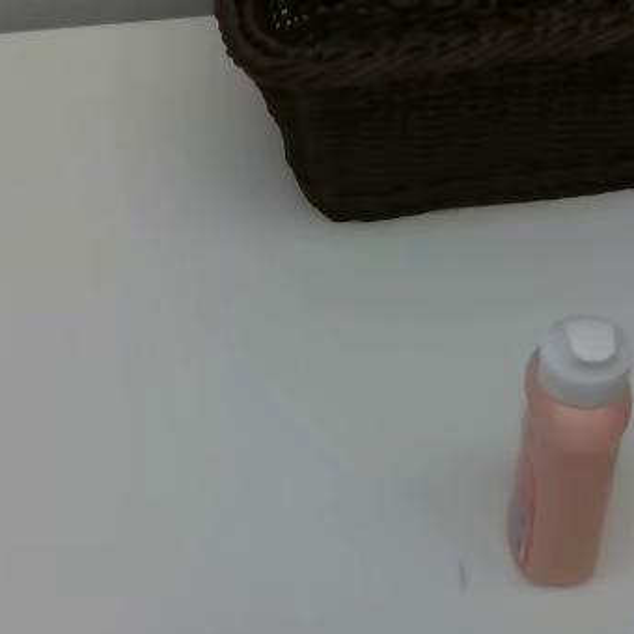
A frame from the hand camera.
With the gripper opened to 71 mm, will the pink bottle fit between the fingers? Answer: yes
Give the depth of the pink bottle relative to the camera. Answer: approx. 358 mm
